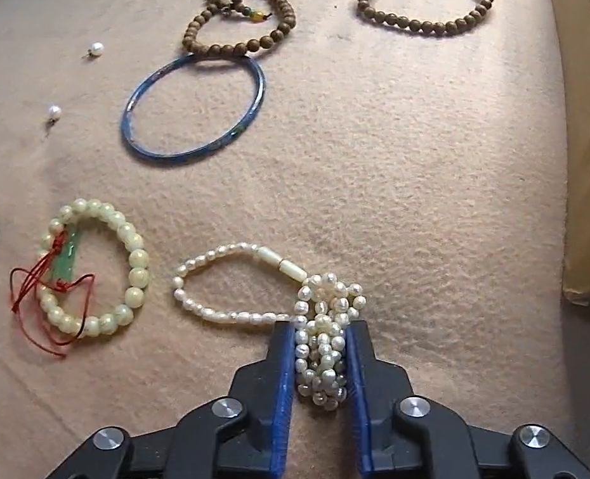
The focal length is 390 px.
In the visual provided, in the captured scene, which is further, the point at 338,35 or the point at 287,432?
the point at 338,35

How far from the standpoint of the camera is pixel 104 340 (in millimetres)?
132

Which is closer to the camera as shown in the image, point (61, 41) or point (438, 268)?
point (438, 268)

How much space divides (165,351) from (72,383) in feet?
0.148

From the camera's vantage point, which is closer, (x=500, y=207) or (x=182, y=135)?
(x=500, y=207)

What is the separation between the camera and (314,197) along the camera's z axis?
141 millimetres

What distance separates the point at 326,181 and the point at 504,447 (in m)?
0.107

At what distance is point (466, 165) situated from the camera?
0.138 m

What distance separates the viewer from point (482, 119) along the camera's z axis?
145 mm

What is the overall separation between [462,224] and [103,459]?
128 mm

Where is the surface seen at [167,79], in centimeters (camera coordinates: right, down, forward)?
(-6.6, -8.1, 18.1)

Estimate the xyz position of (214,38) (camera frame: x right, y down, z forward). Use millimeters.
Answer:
(-46, -109, 190)

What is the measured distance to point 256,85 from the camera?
0.552 ft

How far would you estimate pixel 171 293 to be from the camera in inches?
5.34

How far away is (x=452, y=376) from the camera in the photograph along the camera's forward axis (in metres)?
0.110

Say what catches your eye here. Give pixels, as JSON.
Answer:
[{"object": "bead bracelet", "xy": [94, 281]}, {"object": "pearl necklace", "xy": [322, 344]}]

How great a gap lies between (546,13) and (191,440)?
270 millimetres

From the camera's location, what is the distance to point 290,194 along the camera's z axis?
143 millimetres
